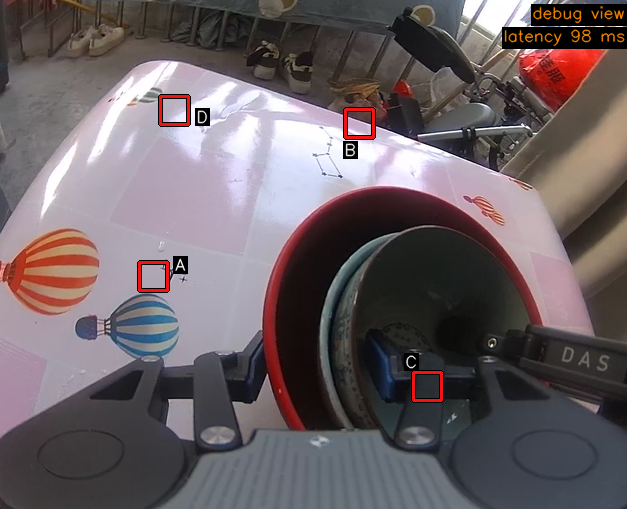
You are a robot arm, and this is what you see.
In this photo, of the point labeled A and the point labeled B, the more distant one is the point labeled B.
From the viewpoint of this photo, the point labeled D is 11.4 inches away.
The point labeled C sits 3.1 inches from the camera.
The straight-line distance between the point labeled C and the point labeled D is 12.6 inches.
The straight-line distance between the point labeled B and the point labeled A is 11.5 inches.
